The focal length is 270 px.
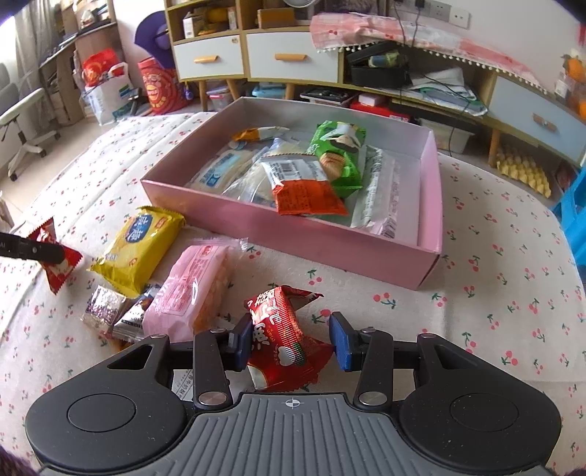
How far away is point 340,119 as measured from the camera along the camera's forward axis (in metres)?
0.30

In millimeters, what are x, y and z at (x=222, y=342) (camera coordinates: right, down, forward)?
(-26, 33, 93)

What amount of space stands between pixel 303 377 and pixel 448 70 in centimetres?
104.3

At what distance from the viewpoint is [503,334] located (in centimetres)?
16.1

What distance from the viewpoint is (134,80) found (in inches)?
50.16

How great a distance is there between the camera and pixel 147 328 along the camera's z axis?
146 millimetres

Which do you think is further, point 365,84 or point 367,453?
point 365,84

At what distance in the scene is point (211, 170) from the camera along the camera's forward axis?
0.25 metres

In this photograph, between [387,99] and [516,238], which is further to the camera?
[387,99]

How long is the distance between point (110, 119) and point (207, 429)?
197.8cm

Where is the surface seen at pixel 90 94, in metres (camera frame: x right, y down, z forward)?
(-1.284, -0.996, 1.139)

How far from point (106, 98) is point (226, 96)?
89.3cm

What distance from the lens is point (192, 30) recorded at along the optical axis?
83.2 cm

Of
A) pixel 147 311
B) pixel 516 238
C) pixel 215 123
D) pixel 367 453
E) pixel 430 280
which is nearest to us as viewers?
pixel 367 453

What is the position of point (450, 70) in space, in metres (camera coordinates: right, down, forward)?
(0.545, -0.634, 0.679)

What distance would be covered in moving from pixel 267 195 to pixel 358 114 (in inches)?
6.40

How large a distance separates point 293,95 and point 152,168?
95.5 centimetres

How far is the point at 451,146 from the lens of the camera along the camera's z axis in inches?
34.46

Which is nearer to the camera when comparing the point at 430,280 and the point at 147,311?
the point at 147,311

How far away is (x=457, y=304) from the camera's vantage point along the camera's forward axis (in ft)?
0.60

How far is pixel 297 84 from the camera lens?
0.91 m

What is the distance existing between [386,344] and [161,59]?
4.910 feet

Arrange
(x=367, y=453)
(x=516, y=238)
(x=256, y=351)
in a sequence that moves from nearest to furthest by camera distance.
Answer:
1. (x=367, y=453)
2. (x=256, y=351)
3. (x=516, y=238)
